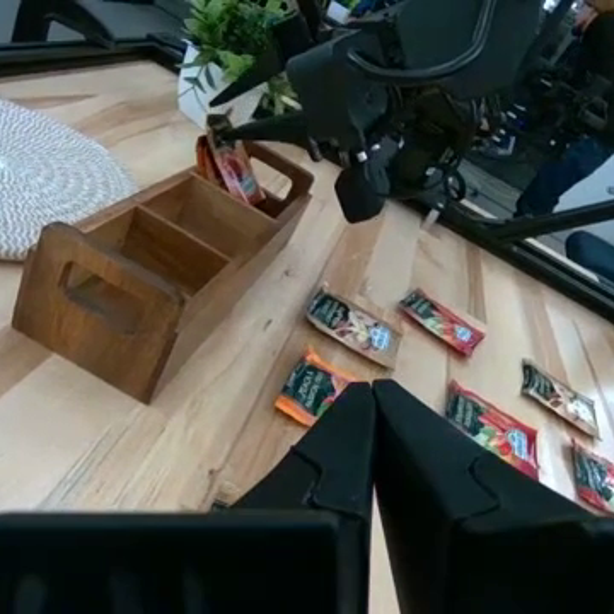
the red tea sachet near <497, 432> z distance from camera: 39.3 cm
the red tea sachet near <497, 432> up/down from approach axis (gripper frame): 15.9 cm down
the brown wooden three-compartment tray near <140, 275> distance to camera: 24.3 cm
